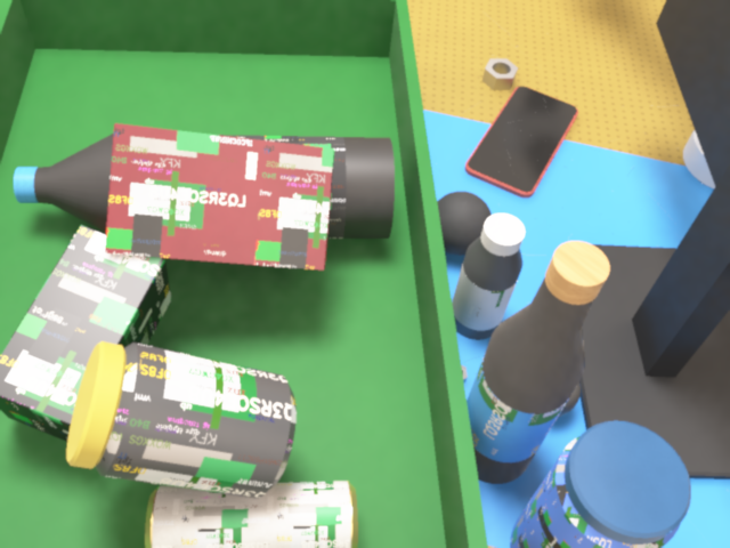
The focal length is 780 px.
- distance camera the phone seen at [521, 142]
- Around 790 mm.
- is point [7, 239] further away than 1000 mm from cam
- Nope.
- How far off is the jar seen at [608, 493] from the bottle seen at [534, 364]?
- Around 81 mm.
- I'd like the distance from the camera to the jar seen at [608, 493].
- Around 429 mm.
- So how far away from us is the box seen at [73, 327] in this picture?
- Around 526 mm.
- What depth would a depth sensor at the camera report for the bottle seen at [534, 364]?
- Around 458 mm.
